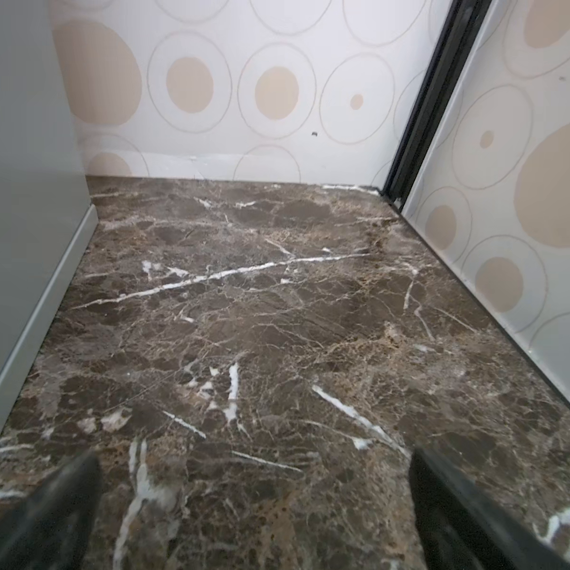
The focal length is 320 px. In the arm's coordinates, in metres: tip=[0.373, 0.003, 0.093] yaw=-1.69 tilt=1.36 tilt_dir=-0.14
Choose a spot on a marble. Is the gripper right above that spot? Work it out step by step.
Marble: at (269, 345)
Where the gripper would land: (234, 552)
Error right in the image ≈ 0.022 m
Error up in the image ≈ 0.114 m
Image right, in the arm's axes = (cos(yaw), sin(yaw)) = (cos(-1.69), sin(-1.69)) = (-0.119, -0.993)
Image up, in the arm's axes = (-sin(yaw), cos(yaw)) = (0.993, -0.119)
Move = error right × image right + error up × image up = 0.022 × (-0.119, -0.993) + 0.114 × (0.993, -0.119) = (0.111, -0.035) m
Goal = tip + move = (0.373, 0.003) + (0.111, -0.035) = (0.484, -0.032) m
Distance to move = √(0.111² + (-0.035)²) = 0.116 m
Lined up (within 0.02 m)? 0.116 ≥ 0.02, so no
